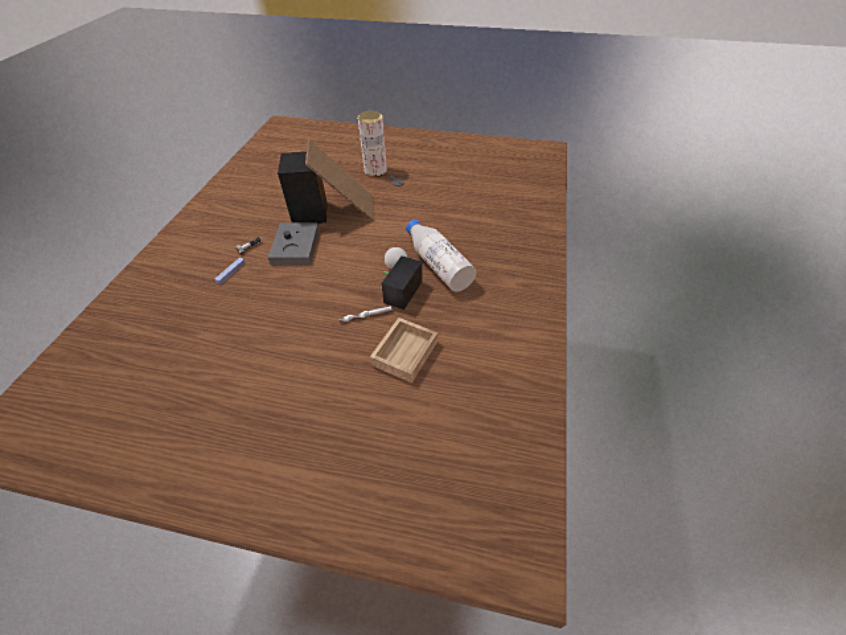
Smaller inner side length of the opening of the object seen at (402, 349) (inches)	2
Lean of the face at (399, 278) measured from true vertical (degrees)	89
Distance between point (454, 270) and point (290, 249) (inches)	13
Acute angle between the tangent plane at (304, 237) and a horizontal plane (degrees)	0
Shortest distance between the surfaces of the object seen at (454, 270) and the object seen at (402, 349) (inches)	4
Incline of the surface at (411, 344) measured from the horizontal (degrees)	0
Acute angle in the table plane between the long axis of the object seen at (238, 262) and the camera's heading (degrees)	27
